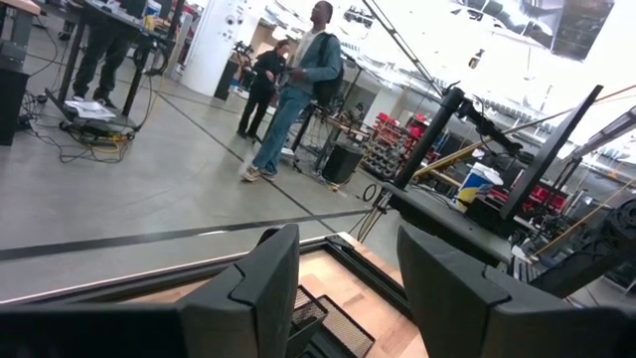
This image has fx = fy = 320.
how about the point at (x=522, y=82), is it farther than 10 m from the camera Nope
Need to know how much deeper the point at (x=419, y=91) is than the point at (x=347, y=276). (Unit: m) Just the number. 4.1
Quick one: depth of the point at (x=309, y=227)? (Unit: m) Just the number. 2.9
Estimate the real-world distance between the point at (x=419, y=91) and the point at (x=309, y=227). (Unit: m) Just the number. 3.0
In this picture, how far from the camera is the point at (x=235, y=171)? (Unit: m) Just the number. 3.3
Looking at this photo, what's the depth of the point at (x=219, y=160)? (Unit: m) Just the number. 3.4
